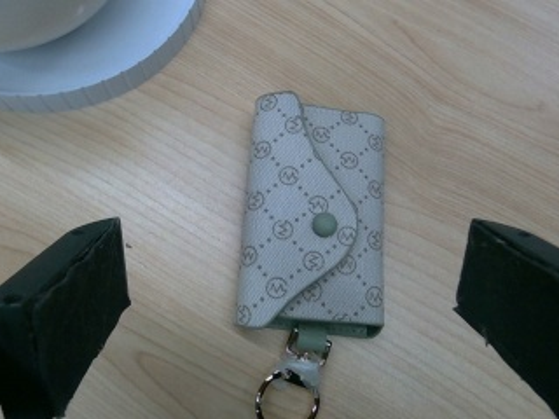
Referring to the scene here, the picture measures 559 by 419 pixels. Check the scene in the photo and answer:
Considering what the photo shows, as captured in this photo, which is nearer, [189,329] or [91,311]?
[91,311]

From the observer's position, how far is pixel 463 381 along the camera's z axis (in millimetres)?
176

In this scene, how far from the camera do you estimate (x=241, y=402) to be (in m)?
0.162

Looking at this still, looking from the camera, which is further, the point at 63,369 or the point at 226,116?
the point at 226,116

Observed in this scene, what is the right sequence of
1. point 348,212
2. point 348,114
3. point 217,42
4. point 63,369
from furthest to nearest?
1. point 217,42
2. point 348,114
3. point 348,212
4. point 63,369

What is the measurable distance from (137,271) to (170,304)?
2.2 cm

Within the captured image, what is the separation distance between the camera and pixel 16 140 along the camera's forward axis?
0.181m

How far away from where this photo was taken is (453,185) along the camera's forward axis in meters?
0.202

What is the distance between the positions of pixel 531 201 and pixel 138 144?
20.5cm

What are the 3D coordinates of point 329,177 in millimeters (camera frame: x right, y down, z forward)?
(21, -14, 166)

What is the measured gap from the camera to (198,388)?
6.37 inches

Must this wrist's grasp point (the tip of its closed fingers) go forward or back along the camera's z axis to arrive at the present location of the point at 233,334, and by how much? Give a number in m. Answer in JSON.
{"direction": "forward", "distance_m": 0.057}

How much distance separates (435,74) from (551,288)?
178mm

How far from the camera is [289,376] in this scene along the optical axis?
159mm

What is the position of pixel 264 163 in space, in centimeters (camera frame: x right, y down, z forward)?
(-0.7, -2.1, 16.9)

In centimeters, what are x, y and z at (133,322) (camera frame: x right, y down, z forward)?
(-6.6, 5.1, 16.6)

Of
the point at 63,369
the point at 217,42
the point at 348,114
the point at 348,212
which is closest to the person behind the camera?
the point at 63,369

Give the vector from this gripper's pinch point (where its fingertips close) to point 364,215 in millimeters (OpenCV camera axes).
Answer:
(35, -4, 58)

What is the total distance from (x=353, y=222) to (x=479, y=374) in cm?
9.3

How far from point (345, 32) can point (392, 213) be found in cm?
10.8

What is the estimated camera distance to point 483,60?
22.5cm

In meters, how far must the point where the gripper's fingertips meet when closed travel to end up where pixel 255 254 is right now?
0.048

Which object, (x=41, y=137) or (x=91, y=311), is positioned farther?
(x=41, y=137)

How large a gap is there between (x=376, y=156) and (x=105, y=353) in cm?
15.3

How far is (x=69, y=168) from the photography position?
7.10 inches

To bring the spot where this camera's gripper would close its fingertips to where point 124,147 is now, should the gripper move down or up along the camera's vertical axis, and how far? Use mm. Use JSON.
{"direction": "up", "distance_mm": 38}

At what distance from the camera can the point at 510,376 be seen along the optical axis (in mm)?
179
